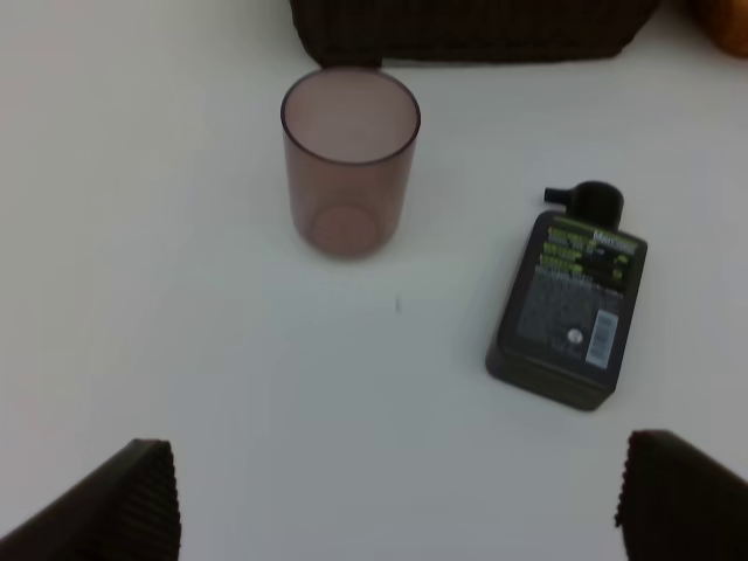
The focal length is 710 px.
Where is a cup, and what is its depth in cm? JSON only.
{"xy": [352, 119], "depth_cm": 39.2}
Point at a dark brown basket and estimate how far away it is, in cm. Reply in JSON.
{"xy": [341, 32], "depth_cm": 46.7}
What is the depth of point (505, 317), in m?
0.373
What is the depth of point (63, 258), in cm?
40.8
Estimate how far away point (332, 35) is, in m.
0.469
